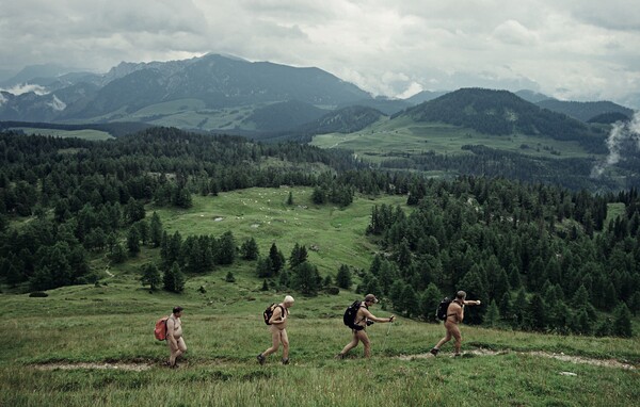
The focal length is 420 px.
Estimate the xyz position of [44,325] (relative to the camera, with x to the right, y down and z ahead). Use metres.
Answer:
(-24.90, 11.03, 37.84)

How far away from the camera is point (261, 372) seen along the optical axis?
1856cm

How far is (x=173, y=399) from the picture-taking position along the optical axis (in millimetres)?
12773

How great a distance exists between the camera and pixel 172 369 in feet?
67.0

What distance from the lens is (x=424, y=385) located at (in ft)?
51.7

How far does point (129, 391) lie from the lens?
14.7 m

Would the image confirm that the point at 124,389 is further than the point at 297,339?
No

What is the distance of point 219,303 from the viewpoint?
7312 centimetres

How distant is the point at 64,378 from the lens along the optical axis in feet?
57.6

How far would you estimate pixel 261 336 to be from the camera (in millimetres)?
30031

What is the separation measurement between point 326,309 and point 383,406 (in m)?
56.9

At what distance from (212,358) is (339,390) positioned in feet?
37.1

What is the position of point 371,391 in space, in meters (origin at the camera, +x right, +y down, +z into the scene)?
(1.77, 6.44, 14.34)

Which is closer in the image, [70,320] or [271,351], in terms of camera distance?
[271,351]

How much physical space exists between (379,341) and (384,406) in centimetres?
1572

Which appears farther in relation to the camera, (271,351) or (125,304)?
(125,304)

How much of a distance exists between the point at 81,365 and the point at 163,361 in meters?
4.07

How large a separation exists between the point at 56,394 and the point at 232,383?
5753 millimetres

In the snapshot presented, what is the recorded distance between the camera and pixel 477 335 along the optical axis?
2956 cm

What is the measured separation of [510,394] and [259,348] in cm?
1435

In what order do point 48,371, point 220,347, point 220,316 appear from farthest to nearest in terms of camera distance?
point 220,316, point 220,347, point 48,371

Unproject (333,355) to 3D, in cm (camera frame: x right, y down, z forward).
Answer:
(74, 839, 2312)

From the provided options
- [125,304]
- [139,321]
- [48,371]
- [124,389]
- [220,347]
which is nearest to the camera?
[124,389]
